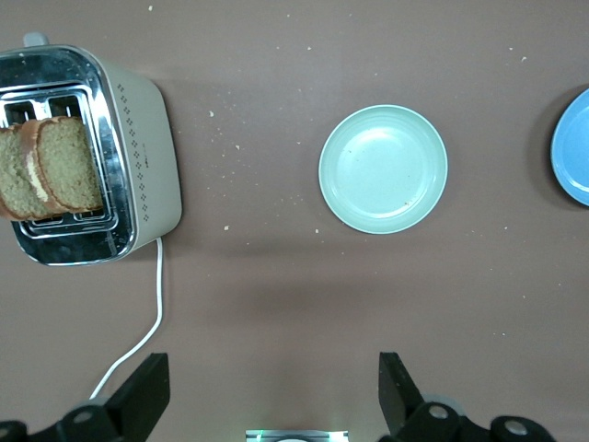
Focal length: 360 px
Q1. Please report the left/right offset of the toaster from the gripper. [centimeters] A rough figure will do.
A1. Left 26cm

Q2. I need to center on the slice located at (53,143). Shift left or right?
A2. Left

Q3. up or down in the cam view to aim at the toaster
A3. Up

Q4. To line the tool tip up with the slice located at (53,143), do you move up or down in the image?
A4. Up

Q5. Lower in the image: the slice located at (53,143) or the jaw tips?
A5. The jaw tips

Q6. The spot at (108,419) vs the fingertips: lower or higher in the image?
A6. Lower

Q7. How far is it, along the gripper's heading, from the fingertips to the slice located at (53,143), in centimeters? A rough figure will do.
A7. Approximately 22cm

